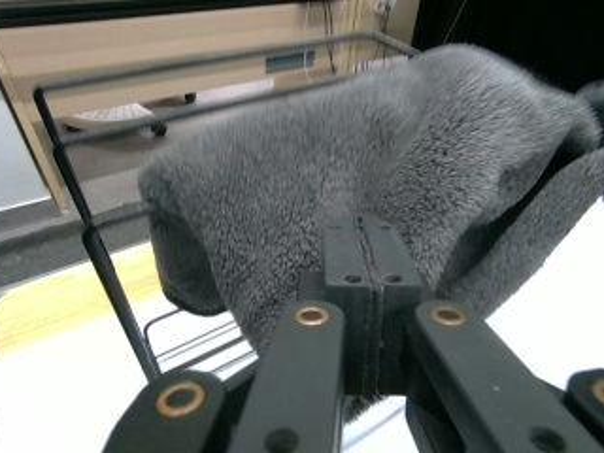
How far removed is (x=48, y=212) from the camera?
4.430 feet

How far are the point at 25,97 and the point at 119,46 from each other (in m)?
0.30

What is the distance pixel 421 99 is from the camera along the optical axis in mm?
136

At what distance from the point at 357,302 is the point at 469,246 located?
56 millimetres

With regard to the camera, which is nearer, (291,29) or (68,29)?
(68,29)

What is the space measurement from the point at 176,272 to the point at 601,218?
25.40 inches

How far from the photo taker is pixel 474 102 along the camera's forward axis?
0.13 metres

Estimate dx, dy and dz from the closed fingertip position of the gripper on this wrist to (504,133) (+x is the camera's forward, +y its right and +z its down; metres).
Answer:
(0.008, 0.048, -0.036)

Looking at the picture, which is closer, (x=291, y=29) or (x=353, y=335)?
(x=353, y=335)

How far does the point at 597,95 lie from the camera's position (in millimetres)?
159

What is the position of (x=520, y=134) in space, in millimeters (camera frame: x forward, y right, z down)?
(123, 67, -28)

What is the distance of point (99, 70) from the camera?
4.046 feet

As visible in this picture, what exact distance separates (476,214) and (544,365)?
0.36 m

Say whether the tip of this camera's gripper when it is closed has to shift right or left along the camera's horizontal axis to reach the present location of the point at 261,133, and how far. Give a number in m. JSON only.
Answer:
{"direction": "left", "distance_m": 0.024}

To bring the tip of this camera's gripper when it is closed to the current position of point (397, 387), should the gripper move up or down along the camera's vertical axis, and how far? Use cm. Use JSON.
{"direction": "down", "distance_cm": 2.6}

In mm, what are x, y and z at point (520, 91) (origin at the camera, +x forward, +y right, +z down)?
(129, 70, -43)

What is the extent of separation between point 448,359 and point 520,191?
0.09 meters

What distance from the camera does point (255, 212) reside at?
0.332 ft

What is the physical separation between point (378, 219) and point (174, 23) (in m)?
1.38

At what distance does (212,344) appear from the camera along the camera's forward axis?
1.279ft

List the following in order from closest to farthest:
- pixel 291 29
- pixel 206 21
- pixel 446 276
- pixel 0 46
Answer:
pixel 446 276 < pixel 0 46 < pixel 206 21 < pixel 291 29

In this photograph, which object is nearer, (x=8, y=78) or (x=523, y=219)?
(x=523, y=219)

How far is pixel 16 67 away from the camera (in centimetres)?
111.5

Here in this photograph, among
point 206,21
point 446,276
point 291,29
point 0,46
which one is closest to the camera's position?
point 446,276

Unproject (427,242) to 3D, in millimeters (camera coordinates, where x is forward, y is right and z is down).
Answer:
(106, 33, 4)

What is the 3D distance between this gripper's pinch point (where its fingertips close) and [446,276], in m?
0.03

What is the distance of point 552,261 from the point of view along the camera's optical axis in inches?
19.59
